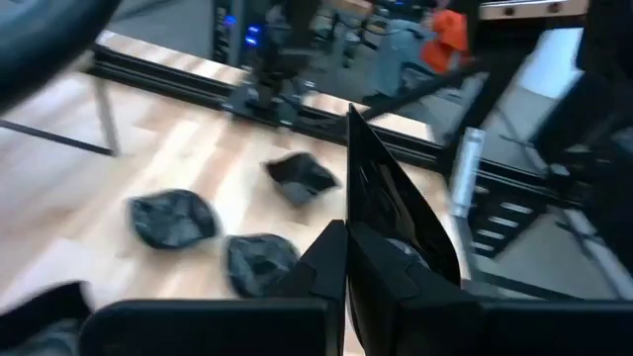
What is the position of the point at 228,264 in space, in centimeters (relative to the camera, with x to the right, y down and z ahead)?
(-9.7, 9.0, 34.5)

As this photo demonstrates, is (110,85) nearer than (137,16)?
Yes

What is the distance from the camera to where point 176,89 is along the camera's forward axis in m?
0.591

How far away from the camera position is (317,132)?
59.4cm

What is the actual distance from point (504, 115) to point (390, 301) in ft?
11.551

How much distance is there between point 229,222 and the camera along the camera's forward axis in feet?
1.355

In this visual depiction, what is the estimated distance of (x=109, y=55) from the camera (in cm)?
62.0

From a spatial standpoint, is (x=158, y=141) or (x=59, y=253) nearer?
(x=59, y=253)

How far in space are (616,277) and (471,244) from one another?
1.945m

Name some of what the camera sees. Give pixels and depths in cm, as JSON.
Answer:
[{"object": "glossy black teardrop-shaped mini plate", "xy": [396, 213], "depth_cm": 11.8}]

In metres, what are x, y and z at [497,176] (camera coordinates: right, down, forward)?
(0.344, -0.009, 0.615)

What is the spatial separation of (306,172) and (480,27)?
0.325m

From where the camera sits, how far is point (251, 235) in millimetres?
374

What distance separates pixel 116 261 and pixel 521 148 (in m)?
3.127

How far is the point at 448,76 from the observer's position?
498 millimetres

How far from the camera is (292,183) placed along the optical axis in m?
0.464

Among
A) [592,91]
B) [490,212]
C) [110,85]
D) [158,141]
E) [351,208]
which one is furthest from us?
[592,91]

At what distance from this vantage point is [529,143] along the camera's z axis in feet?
9.160
